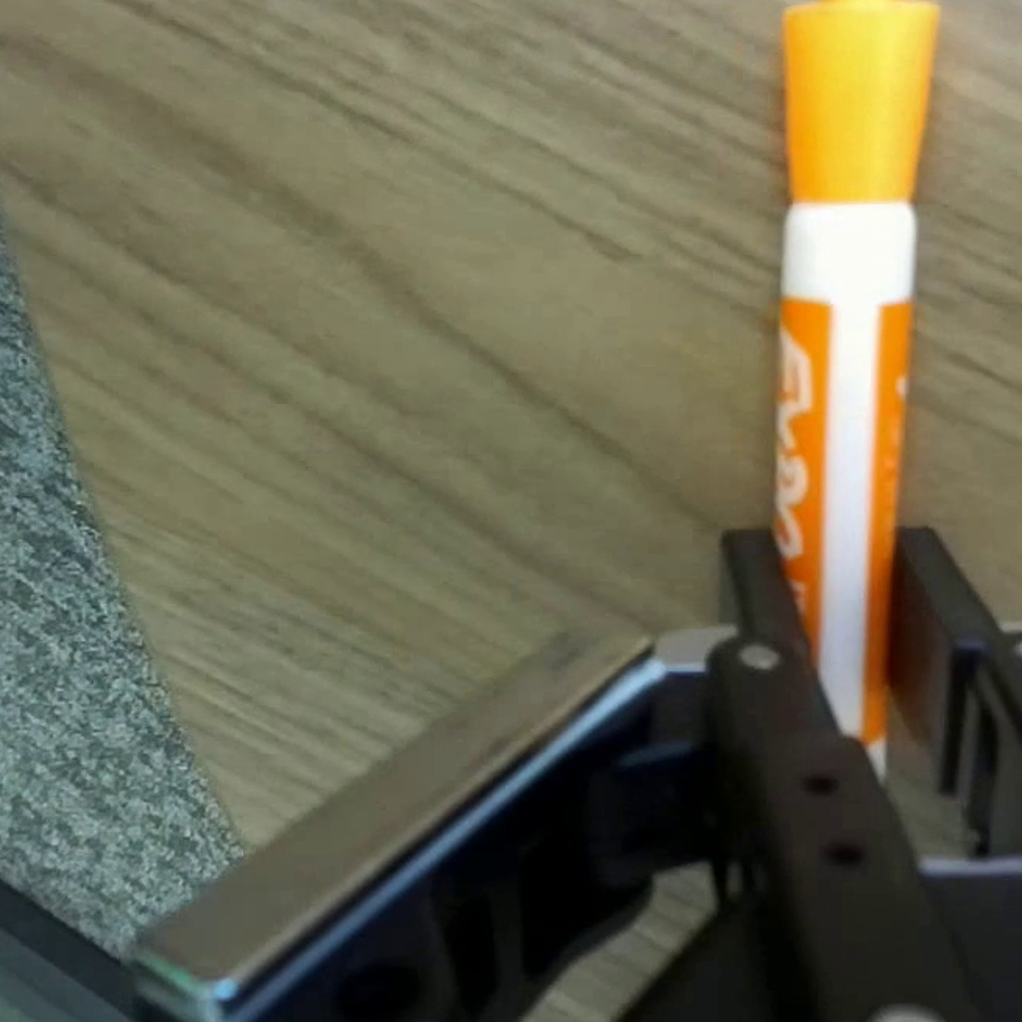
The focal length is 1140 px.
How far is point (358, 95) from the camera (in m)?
0.173
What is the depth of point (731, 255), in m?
0.167
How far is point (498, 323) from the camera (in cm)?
17.8
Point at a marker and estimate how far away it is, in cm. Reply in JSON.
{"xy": [862, 33], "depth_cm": 13.7}
